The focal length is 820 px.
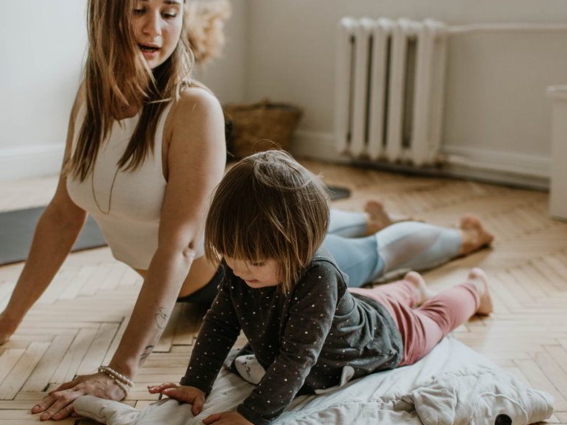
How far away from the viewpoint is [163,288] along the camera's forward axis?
158cm

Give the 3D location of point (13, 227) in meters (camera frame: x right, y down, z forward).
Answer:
(-0.99, 0.06, 2.94)

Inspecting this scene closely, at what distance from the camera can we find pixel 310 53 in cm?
448

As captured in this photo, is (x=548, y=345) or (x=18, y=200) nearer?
(x=548, y=345)

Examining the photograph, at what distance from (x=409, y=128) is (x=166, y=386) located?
277 centimetres

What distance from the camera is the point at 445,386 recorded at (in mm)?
1534

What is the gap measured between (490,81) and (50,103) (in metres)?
2.11

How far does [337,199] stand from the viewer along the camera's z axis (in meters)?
3.52

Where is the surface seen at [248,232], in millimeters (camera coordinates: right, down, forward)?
(-57, 33, 1320)

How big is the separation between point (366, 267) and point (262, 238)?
0.92 meters

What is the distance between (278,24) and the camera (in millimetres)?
4602

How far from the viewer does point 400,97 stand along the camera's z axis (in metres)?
3.92

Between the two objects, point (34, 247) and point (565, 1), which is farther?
point (565, 1)

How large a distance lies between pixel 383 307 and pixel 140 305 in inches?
19.5

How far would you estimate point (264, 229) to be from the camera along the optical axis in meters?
1.32

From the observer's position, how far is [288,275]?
4.52 ft

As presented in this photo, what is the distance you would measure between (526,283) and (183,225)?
123 cm

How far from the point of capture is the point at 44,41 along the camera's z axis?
154 inches

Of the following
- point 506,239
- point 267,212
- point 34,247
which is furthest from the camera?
point 506,239

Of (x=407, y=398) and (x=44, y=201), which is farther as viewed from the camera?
(x=44, y=201)

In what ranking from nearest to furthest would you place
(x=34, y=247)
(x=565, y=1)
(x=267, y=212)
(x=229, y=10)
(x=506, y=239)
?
(x=267, y=212) → (x=34, y=247) → (x=506, y=239) → (x=565, y=1) → (x=229, y=10)

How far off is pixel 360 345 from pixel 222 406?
289 millimetres

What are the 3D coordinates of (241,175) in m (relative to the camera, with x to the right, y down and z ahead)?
(-0.07, -0.06, 1.33)
